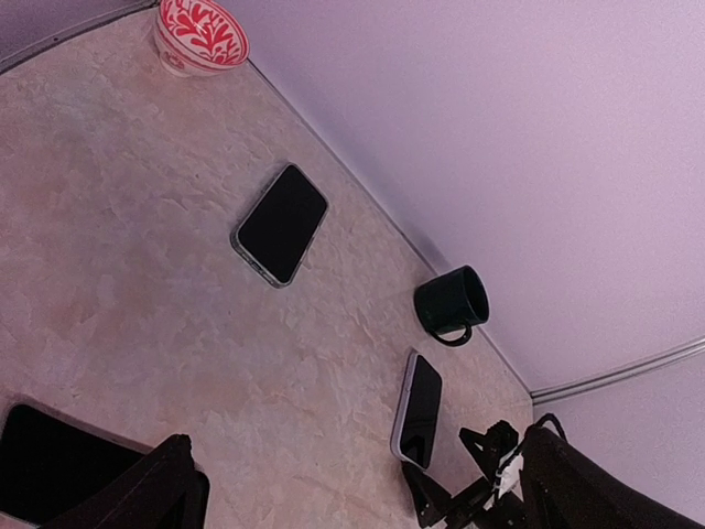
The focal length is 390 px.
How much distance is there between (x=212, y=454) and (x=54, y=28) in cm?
42.6

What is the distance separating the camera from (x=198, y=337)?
28.6 cm

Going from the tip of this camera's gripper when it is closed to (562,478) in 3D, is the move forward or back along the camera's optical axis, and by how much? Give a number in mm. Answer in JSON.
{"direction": "back", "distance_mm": 23}

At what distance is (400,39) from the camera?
0.43 meters

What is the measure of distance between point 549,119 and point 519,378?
2.218ft

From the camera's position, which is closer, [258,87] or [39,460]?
[39,460]

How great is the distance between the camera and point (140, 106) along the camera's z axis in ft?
1.00

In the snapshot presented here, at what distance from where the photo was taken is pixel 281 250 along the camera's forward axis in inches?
14.90

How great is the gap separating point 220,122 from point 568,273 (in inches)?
24.55

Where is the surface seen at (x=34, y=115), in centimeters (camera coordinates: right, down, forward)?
(-25.2, -11.8, 21.8)

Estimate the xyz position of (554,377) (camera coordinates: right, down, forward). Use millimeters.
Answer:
(518, 289, 885)

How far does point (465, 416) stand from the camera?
577 mm

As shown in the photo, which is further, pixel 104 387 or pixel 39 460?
pixel 104 387

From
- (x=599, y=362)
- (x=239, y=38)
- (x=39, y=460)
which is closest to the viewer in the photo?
(x=39, y=460)

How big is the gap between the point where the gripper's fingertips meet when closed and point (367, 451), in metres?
0.32

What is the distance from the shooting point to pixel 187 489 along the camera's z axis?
87mm

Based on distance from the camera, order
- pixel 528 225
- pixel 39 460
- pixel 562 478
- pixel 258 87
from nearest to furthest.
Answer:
pixel 562 478, pixel 39 460, pixel 258 87, pixel 528 225

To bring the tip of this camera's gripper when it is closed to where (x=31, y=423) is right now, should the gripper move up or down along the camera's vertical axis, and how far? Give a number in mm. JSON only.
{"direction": "down", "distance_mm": 42}

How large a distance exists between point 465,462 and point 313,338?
1.121 feet

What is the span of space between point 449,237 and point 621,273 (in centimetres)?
35.3

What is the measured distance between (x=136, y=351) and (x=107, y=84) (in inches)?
9.50

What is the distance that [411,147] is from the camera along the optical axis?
1.775 ft

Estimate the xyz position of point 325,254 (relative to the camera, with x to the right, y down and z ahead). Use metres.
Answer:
(-0.033, -0.013, 0.448)

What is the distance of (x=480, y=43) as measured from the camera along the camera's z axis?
0.41 metres

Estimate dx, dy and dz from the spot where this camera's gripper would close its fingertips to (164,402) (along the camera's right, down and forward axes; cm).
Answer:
(-13.6, 4.7, 14.9)

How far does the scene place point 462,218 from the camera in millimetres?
612

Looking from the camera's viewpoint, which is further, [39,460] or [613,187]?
[613,187]
